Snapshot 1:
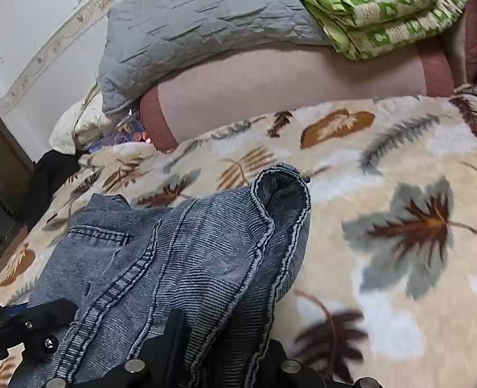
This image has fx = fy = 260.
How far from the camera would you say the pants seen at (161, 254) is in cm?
The pants seen at (161, 254) sits about 15.6 cm away.
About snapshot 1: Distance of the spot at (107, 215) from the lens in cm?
Depth: 21.5 cm.
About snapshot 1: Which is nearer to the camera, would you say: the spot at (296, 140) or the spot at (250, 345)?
Looks like the spot at (250, 345).
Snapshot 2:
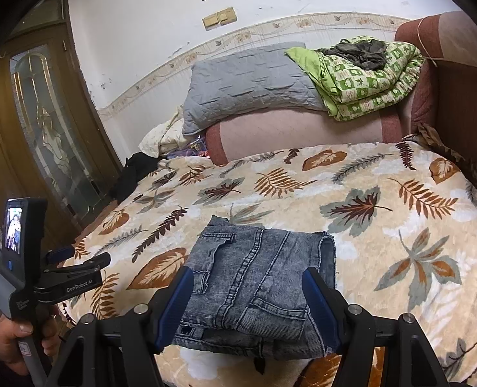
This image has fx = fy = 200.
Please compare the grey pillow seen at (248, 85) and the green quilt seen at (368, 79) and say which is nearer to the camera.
The green quilt, I think.
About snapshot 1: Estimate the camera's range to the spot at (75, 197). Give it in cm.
Estimated at 61.3 cm.
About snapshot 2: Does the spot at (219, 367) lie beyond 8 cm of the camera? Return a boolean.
True
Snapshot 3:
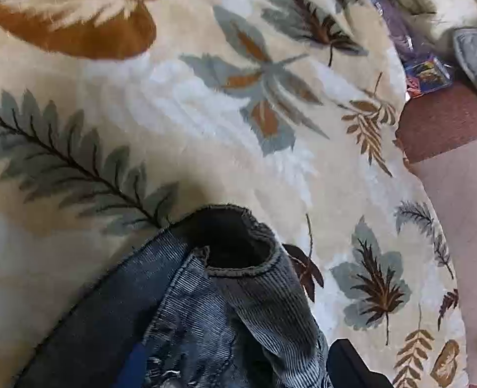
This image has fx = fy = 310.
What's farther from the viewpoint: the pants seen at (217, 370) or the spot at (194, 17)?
It's the spot at (194, 17).
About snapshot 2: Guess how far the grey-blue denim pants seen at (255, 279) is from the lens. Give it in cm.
It's roughly 24.2 cm from the lens.
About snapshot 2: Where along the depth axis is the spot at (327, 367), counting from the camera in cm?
Its depth is about 14.4 cm.
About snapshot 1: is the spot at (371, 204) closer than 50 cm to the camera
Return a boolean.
True
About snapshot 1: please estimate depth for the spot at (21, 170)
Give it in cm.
The spot at (21, 170) sits about 102.2 cm away.
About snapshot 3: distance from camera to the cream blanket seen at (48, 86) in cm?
Roughly 17.4 cm from the viewpoint.
